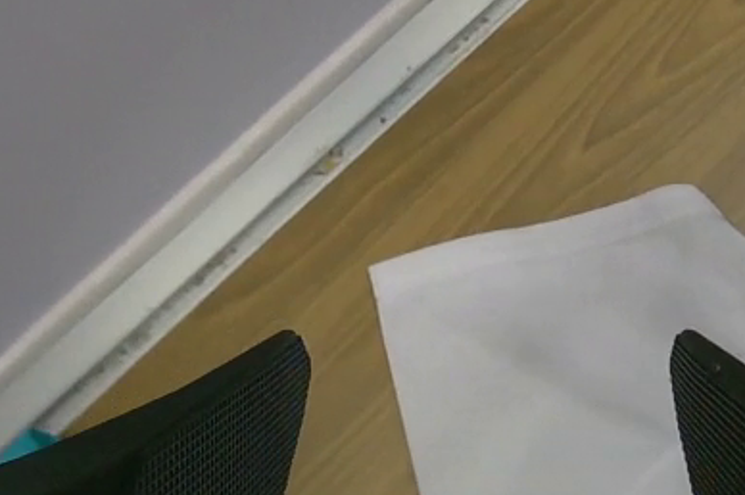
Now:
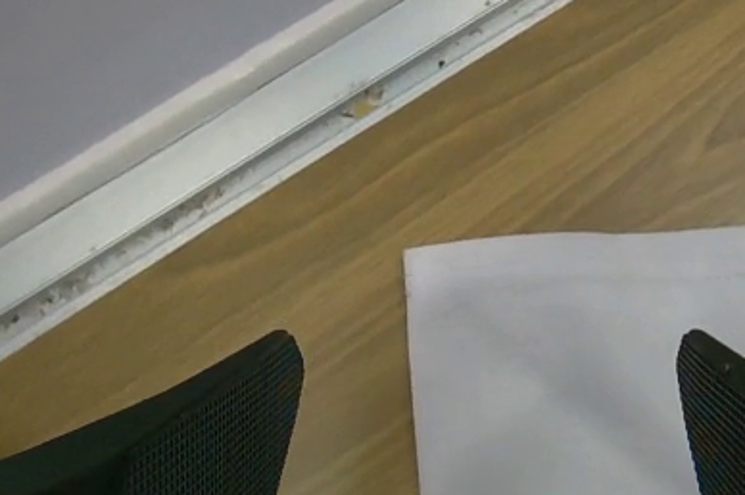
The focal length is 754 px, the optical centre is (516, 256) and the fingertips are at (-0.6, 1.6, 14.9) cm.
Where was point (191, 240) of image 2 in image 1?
[216, 288]
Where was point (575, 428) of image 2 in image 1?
[515, 376]
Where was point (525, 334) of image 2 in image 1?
[467, 313]
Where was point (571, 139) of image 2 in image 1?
[482, 160]
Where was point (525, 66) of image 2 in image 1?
[438, 113]
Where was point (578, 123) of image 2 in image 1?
[486, 148]
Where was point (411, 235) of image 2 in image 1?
[374, 254]
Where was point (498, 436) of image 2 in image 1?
[459, 391]
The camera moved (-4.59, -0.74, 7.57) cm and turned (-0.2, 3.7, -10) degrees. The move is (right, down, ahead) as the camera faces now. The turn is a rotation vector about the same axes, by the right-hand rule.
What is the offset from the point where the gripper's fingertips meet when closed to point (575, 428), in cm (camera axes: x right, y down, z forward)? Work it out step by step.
Match in image 1: (515, 376)
Lens distortion: small
With the camera's turn undone = (515, 376) rotated by (0.2, -3.7, 10) degrees = (446, 367)
Shift in x = 446 - 575 = -129 px
Pixels from centre = 446 - 516 = -70 px
Depth = (focal length * move right - pixels from centre * move ahead) / shift = (754 * (-4.59) - (-70) * 7.57) / (-129) = (-3460.86 - (-529.9)) / (-129) = -2930.96 / (-129) = 22.7 cm
Right of the camera = (x - centre x) * depth / focal length = (575 - 516) * 22.7 / 754 = 1.8 cm
Down from the camera = (y - centre y) * depth / focal length = (428 - 256) * 22.7 / 754 = 5.2 cm
Offset = (right, down, depth) - fingertips = (1.8, 5.2, 22.7) - (-0.6, 1.6, 14.9) = (2.4, 3.6, 7.8) cm
Between the fingers? no
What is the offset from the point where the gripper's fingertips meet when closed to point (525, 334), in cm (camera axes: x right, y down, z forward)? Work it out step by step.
Match in image 1: (467, 313)
Lens distortion: small
With the camera's turn undone = (467, 313) rotated by (0.2, -3.7, 10) degrees = (409, 297)
Shift in x = 409 - 525 = -116 px
Pixels from centre = 409 - 516 = -107 px
Depth = (focal length * move right - pixels from centre * move ahead) / shift = (754 * (-4.59) - (-107) * 7.57) / (-116) = (-3460.86 - (-809.99)) / (-116) = -2650.87 / (-116) = 22.9 cm
Right of the camera = (x - centre x) * depth / focal length = (525 - 516) * 22.9 / 754 = 0.3 cm
Down from the camera = (y - centre y) * depth / focal length = (334 - 256) * 22.9 / 754 = 2.4 cm
Offset = (right, down, depth) - fingertips = (0.3, 2.4, 22.9) - (-0.6, 1.6, 14.9) = (0.9, 0.8, 8.0) cm
Between the fingers? no
